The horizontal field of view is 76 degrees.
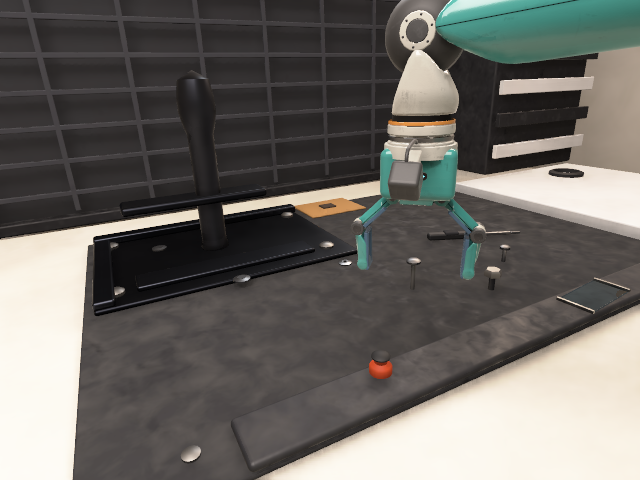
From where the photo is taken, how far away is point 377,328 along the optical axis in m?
0.688

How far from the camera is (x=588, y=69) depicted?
2.602 m

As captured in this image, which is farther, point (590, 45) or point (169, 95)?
point (169, 95)

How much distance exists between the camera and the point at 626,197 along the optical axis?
1.261 meters

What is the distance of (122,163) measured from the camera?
1426 mm

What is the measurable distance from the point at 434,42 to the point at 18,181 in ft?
4.708

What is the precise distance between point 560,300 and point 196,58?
134.5cm

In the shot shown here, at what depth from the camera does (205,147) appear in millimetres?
939

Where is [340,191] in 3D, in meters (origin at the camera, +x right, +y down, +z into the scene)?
(0.082, -0.195, 1.639)

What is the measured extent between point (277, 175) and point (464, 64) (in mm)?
965

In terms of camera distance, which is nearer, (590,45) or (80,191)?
(590,45)

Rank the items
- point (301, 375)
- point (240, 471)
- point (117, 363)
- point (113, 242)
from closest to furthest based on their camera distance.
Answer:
1. point (240, 471)
2. point (301, 375)
3. point (117, 363)
4. point (113, 242)

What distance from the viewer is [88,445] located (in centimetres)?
47.9

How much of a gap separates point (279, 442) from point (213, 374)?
0.177 meters

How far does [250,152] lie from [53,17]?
28.63 inches

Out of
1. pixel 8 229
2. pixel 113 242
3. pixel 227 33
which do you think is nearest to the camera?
pixel 113 242

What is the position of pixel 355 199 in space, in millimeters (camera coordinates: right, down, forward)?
(129, -147, 1482)

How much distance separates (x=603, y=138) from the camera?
2.601 metres

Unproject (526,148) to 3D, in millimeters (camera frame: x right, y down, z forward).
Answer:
(923, -409, 1822)

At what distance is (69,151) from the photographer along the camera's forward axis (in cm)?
134.4

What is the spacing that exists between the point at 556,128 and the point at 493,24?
6.382 feet

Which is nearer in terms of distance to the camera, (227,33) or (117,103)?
(117,103)

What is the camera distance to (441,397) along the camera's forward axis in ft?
1.778
